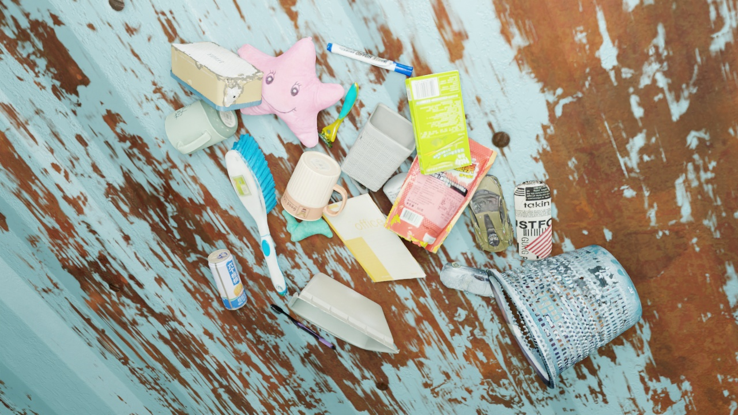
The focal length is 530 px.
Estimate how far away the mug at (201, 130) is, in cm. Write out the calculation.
Edge pixels: (168, 139), (235, 111)
Actual size ≈ 13.1 cm
Size in the image = √((235 − 168)² + (139 − 111)²) = 73 px
Depth = focal length × actual size / size in the image = 530 × 13.1 / 73 = 95.1 cm
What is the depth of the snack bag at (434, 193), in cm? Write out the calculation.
Edge pixels: (471, 139), (409, 241)
Actual size ≈ 20.6 cm
Size in the image = √((471 − 409)² + (241 − 139)²) = 119 px
Depth = focal length × actual size / size in the image = 530 × 20.6 / 119 = 91.7 cm
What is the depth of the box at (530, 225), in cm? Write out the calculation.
Edge pixels: (531, 180), (536, 259)
Actual size ≈ 14.2 cm
Size in the image = √((536 − 531)² + (259 − 180)²) = 79 px
Depth = focal length × actual size / size in the image = 530 × 14.2 / 79 = 95.3 cm
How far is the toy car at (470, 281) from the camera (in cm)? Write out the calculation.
Edge pixels: (439, 273), (490, 285)
Actual size ≈ 10.4 cm
Size in the image = √((490 − 439)² + (285 − 273)²) = 52 px
Depth = focal length × actual size / size in the image = 530 × 10.4 / 52 = 106.0 cm
